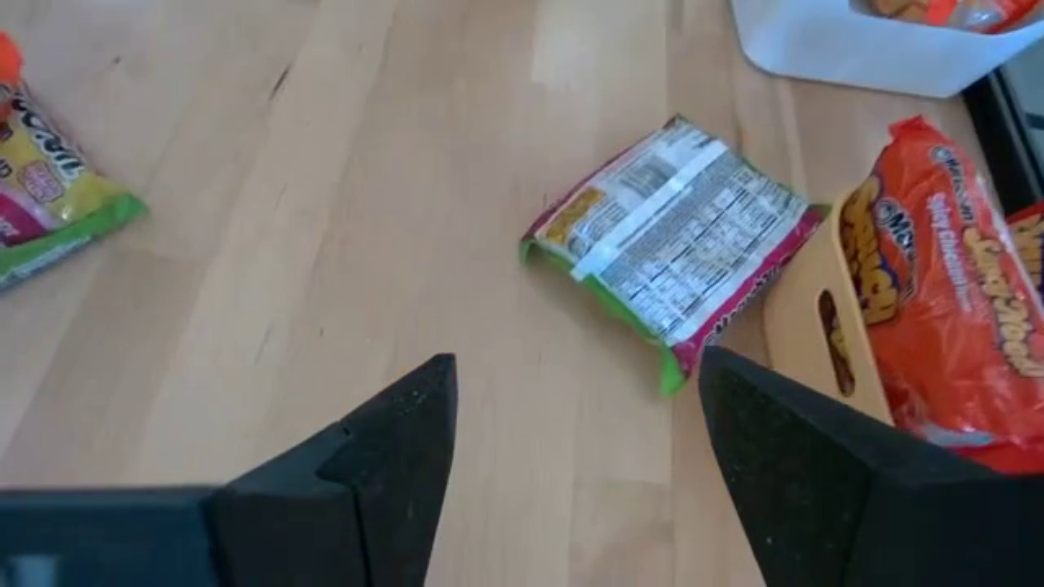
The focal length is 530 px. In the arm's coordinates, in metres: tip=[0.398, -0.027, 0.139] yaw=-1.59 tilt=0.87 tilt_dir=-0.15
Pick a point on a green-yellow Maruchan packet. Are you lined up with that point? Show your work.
Green-yellow Maruchan packet: pixel (67, 204)
Spot straight below the gripper: (495, 490)
Error right in the picture: about -0.194 m
Error up in the picture: about 0.107 m
Picture right, in the arm's axes = (cos(yaw), sin(yaw)) = (cos(-1.59), sin(-1.59)) = (-0.019, -1.000)
Picture up, in the arm's axes = (-sin(yaw), cos(yaw)) = (1.000, -0.019)
Move = error right * picture right + error up * picture up = -0.194 * (-0.019, -1.000) + 0.107 * (1.000, -0.019) = (0.111, 0.192) m
New position = tip + move = (0.398, -0.027) + (0.111, 0.192) = (0.509, 0.165) m
Distance to move = sqrt(0.111^2 + 0.192^2) = 0.222 m
Lined up (within 0.02 m)? 0.222 >= 0.02, so no
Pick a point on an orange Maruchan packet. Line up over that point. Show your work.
Orange Maruchan packet: pixel (943, 286)
Spot straight below the gripper: (495, 490)
Error right in the picture: about 0.142 m
Error up in the picture: about 0.053 m
Picture right, in the arm's axes = (cos(yaw), sin(yaw)) = (cos(-1.59), sin(-1.59)) = (-0.019, -1.000)
Picture up, in the arm's axes = (-sin(yaw), cos(yaw)) = (1.000, -0.019)
Move = error right * picture right + error up * picture up = 0.142 * (-0.019, -1.000) + 0.053 * (1.000, -0.019) = (0.050, -0.143) m
New position = tip + move = (0.398, -0.027) + (0.050, -0.143) = (0.448, -0.170) m
Distance to move = sqrt(0.050^2 + (-0.143)^2) = 0.151 m
Lined up before moving (within 0.02 m)? 0.151 >= 0.02, so no
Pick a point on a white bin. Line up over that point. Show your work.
White bin: pixel (813, 39)
Spot straight below the gripper: (495, 490)
Error right in the picture: about 0.203 m
Error up in the picture: about 0.282 m
Picture right, in the arm's axes = (cos(yaw), sin(yaw)) = (cos(-1.59), sin(-1.59)) = (-0.019, -1.000)
Picture up, in the arm's axes = (-sin(yaw), cos(yaw)) = (1.000, -0.019)
Move = error right * picture right + error up * picture up = 0.203 * (-0.019, -1.000) + 0.282 * (1.000, -0.019) = (0.278, -0.208) m
New position = tip + move = (0.398, -0.027) + (0.278, -0.208) = (0.676, -0.235) m
Distance to move = sqrt(0.278^2 + (-0.208)^2) = 0.347 m
Lined up before moving (within 0.02 m)? 0.347 >= 0.02, so no
